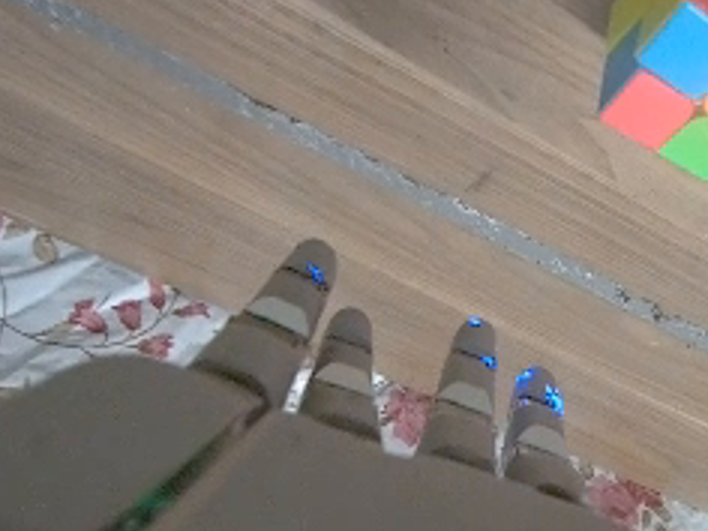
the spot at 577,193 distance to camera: 0.32m
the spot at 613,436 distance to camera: 0.53m
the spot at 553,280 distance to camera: 0.38m
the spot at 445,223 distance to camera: 0.38m
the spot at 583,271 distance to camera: 0.36m
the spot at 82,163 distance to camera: 0.47m
